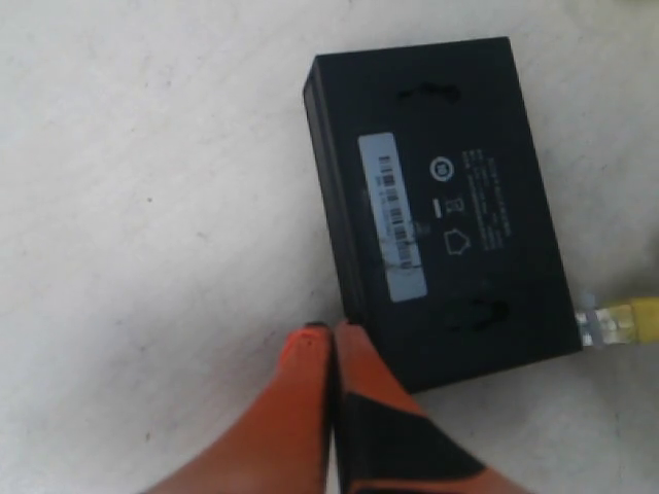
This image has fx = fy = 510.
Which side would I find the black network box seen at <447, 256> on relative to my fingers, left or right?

right

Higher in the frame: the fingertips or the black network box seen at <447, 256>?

the black network box seen at <447, 256>

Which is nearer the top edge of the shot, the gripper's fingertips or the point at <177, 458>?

the gripper's fingertips

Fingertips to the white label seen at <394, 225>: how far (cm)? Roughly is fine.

3

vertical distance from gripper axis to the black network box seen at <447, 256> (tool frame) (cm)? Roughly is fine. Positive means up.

+2

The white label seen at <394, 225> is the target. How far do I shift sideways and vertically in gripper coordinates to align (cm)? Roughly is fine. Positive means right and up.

+1, +3

